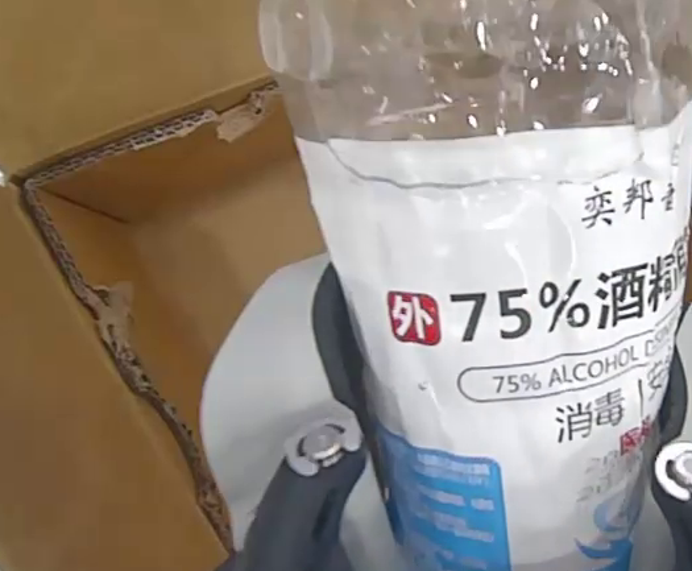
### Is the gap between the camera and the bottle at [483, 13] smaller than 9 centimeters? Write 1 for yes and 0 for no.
1

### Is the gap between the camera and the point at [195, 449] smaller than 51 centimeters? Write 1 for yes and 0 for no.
1

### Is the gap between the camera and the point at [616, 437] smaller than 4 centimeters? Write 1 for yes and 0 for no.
0

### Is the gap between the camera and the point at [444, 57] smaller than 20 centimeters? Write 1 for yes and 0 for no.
1

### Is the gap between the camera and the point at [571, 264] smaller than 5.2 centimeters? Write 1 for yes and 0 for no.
0

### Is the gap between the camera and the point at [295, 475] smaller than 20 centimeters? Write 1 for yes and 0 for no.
1

